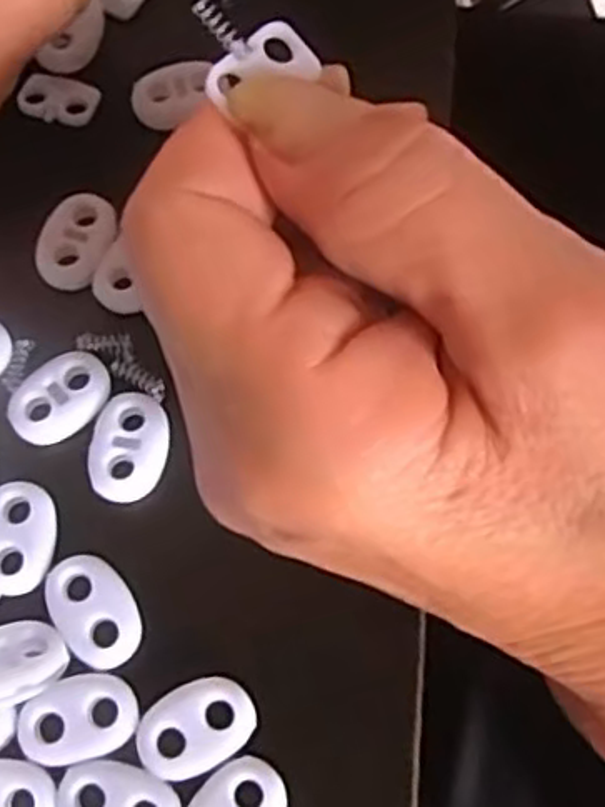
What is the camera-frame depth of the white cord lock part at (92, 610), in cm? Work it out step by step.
Edge pixels: (62, 560), (127, 661)
Actual size parallel to the image plane: about 2.3 cm
Size in the image = sqrt((127 - 62)^2 + (661 - 560)^2) = 120 px
Focal length: about 980 px
Depth = focal length * actual size / size in the image = 980 * 2.3 / 120 = 18.8 cm
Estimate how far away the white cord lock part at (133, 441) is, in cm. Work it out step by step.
Edge pixels: (128, 392), (128, 504)
Actual size parallel to the image plane: about 2.3 cm
Size in the image = 504 - 392 = 112 px
Depth = focal length * actual size / size in the image = 980 * 2.3 / 112 = 20.1 cm
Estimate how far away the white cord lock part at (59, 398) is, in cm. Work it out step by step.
Edge pixels: (15, 432), (104, 365)
Actual size parallel to the image plane: about 2.3 cm
Size in the image = sqrt((104 - 15)^2 + (432 - 365)^2) = 111 px
Depth = focal length * actual size / size in the image = 980 * 2.3 / 111 = 20.3 cm
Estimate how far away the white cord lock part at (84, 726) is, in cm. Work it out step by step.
Edge pixels: (18, 718), (138, 718)
Actual size parallel to the image plane: about 2.2 cm
Size in the image = 138 - 18 = 120 px
Depth = focal length * actual size / size in the image = 980 * 2.2 / 120 = 18.0 cm
